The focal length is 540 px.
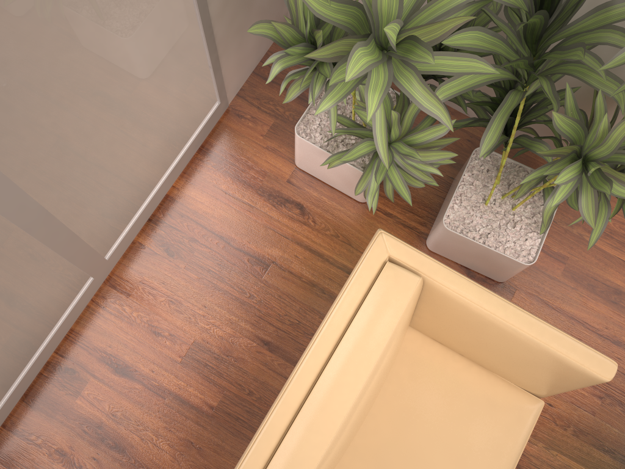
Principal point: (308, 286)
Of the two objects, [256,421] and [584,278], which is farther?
[584,278]

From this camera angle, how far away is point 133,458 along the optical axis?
2.32 meters

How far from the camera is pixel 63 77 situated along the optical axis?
1.56 metres

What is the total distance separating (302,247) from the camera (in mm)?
2561

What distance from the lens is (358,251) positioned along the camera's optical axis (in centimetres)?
256

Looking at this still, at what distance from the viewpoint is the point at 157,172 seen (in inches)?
94.6

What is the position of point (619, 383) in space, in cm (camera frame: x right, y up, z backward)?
(141, -44, -245)

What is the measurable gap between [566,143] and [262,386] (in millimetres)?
1713

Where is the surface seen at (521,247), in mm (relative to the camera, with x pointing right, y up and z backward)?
(903, 169, -2285)

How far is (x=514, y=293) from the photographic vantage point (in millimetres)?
2537

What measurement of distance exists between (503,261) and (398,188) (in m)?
0.59

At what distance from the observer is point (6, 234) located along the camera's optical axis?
170 centimetres

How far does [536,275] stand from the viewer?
2.56 m

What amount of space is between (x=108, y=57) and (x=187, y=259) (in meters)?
1.03

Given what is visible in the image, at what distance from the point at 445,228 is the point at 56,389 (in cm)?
184

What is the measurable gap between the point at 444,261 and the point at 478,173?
1.45 feet

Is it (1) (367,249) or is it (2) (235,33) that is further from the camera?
(2) (235,33)

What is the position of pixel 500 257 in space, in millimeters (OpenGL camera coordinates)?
(815, 125, -2292)

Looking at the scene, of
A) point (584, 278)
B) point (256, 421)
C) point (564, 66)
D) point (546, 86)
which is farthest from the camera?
point (584, 278)

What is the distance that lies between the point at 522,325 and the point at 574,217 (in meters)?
1.23

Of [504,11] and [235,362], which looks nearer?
[504,11]

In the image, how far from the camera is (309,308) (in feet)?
8.18

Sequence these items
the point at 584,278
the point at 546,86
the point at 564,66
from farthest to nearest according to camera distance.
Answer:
the point at 584,278
the point at 564,66
the point at 546,86
